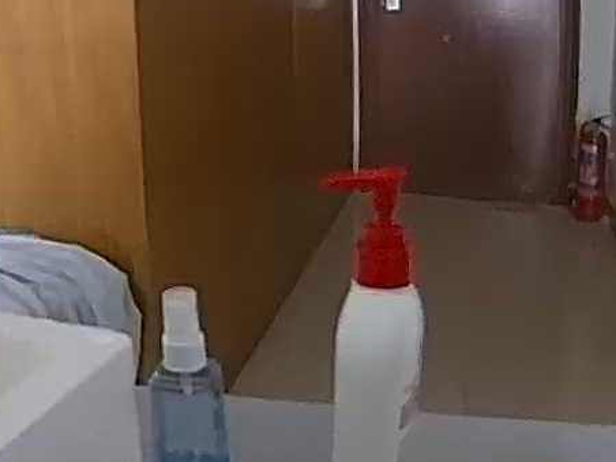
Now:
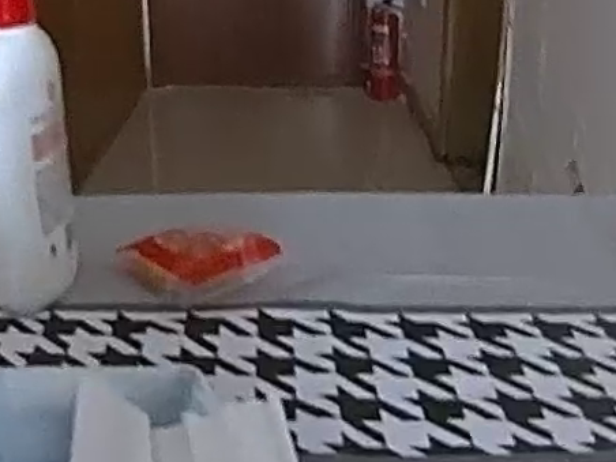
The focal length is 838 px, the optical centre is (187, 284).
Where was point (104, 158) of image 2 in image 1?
[311, 262]
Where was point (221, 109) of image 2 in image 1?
[427, 219]
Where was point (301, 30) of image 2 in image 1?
[511, 144]
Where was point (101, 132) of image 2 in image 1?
[308, 237]
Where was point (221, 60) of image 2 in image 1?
[428, 167]
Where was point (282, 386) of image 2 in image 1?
out of view
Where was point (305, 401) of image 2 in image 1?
out of view
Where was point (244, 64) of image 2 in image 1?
[451, 173]
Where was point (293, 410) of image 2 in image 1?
out of view
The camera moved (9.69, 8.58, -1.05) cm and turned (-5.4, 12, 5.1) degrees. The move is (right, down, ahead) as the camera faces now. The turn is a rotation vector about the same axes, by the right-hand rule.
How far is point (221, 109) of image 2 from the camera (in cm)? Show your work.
In image 1: (427, 219)
Lens distortion: too large to triangulate
Estimated depth: about 355.3 cm
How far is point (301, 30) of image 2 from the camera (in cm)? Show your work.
In image 1: (511, 144)
Lens distortion: too large to triangulate
Estimated depth: about 377.5 cm
